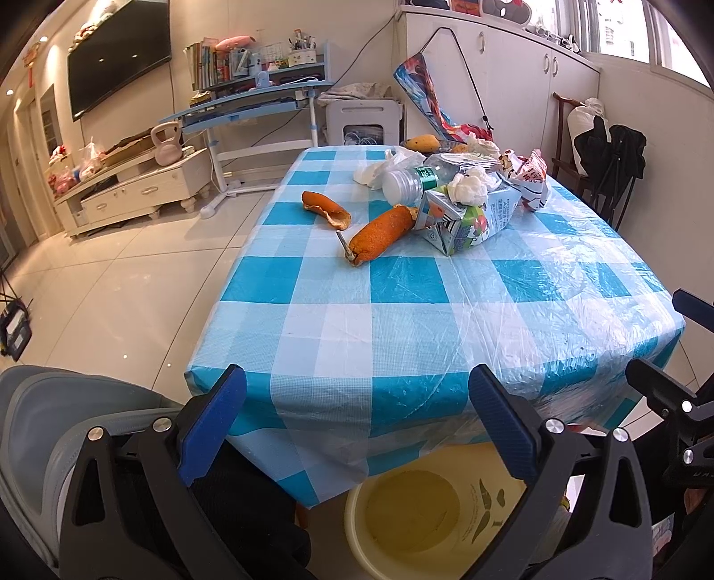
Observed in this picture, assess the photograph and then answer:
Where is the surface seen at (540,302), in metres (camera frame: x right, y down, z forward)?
(0.137, 0.010, 0.171)

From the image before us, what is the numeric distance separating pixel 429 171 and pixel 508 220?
3.66 inches

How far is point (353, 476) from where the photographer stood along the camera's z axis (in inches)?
7.73

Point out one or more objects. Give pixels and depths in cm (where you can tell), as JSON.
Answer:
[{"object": "plastic bottle", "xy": [411, 180], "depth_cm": 24.8}, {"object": "grey chair", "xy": [40, 423]}, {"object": "yellow bin", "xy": [414, 512]}, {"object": "TV cabinet", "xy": [133, 191], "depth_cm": 112.6}, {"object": "blue checked table", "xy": [401, 312], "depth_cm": 16.9}, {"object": "desk", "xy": [250, 103], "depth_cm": 91.8}]

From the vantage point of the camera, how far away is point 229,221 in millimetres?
1154

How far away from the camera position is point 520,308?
0.552 feet

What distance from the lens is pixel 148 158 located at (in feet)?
3.42

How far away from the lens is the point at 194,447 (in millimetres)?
62

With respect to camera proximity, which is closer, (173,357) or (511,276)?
(511,276)

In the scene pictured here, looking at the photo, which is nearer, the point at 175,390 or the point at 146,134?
the point at 175,390

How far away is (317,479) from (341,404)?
10.9 centimetres

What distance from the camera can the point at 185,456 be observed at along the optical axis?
0.183ft

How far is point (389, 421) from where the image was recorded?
137 millimetres

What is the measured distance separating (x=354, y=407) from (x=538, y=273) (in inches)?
7.26

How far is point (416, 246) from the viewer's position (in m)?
0.23

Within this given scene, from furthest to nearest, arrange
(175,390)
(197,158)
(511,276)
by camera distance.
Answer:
1. (197,158)
2. (175,390)
3. (511,276)

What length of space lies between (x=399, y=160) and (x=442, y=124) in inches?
40.42

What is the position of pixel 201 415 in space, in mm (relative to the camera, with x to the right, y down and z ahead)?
(-50, 41, 72)
